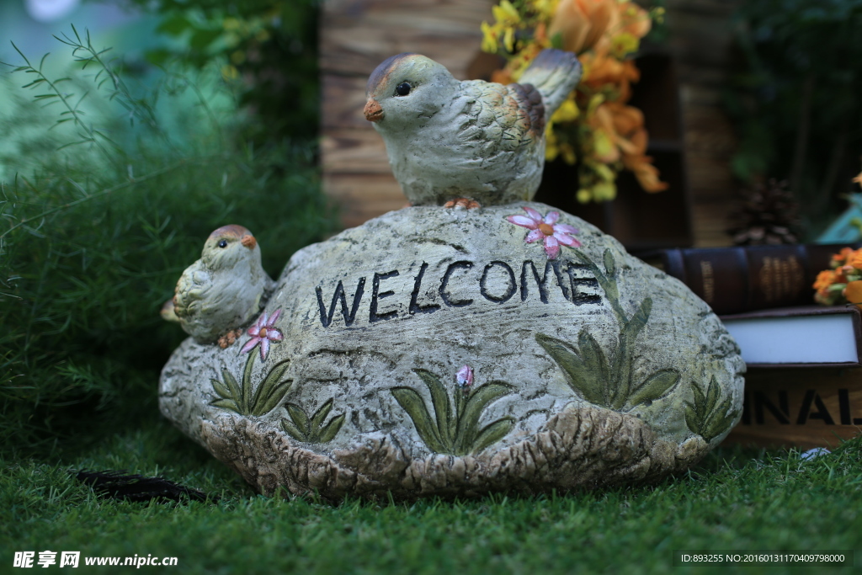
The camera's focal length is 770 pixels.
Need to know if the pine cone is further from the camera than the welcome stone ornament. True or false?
true
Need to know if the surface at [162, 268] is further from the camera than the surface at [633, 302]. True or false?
true
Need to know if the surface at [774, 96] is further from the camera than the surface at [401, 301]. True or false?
true
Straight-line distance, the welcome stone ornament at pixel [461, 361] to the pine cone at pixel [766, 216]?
about 291mm
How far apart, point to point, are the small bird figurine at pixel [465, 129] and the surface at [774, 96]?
about 449mm
